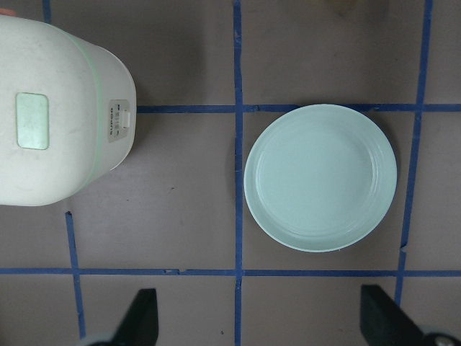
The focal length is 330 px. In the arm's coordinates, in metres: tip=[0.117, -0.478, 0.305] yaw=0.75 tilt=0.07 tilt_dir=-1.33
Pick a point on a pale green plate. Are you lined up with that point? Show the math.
Pale green plate: pixel (320, 169)
Going straight down, the gripper lands at: (249, 182)
Offset right in the picture ≈ 0.099 m
Offset up in the picture ≈ 0.015 m
Picture right, in the arm's axes = (cos(yaw), sin(yaw)) = (cos(0.75), sin(0.75)) = (0.732, 0.682)
Picture up, in the arm's axes = (-sin(yaw), cos(yaw)) = (-0.682, 0.732)
Move = offset right × picture right + offset up × picture up = 0.099 × (0.732, 0.682) + 0.015 × (-0.682, 0.732) = (0.062, 0.078) m
Goal = tip + move = (0.117, -0.478) + (0.062, 0.078) = (0.179, -0.400) m
Distance to move = √(0.062² + 0.078²) = 0.100 m
Lined up (within 0.02 m)? 0.100 ≥ 0.02, so no
